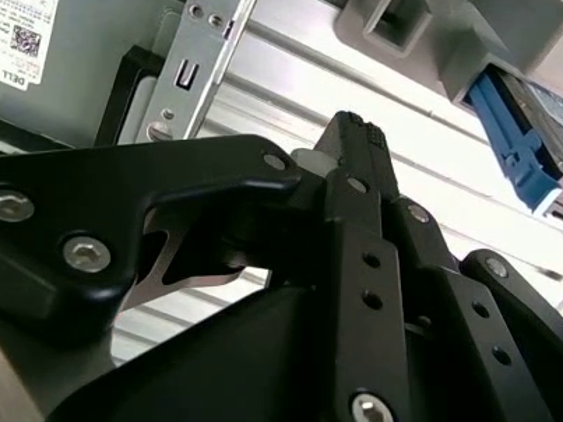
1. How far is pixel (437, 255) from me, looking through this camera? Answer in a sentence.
The depth is 0.113 meters.
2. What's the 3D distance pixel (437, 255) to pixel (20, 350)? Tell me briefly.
Close to 0.077 meters.
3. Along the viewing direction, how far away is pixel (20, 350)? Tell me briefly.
Roughly 0.073 meters from the viewpoint.
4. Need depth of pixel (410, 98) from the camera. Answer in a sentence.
I'd estimate 0.373 meters.
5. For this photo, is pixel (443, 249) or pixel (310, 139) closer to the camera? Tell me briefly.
pixel (443, 249)
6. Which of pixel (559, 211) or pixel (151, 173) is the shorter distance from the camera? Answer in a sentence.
It's pixel (151, 173).
